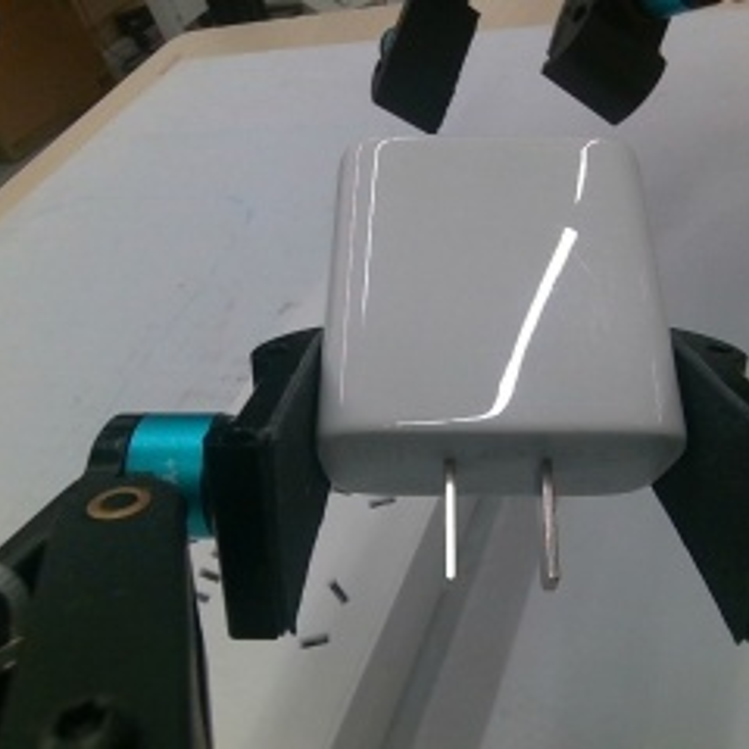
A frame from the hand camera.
Prompt: how wide the white plug-in charger is, in centimeters? A rough figure will do. Just the number.
Response: 5

Prompt: In this picture, how far from the camera is the white plug-in charger, in centimeters? A rough figure will do. Just the number.
Response: 9

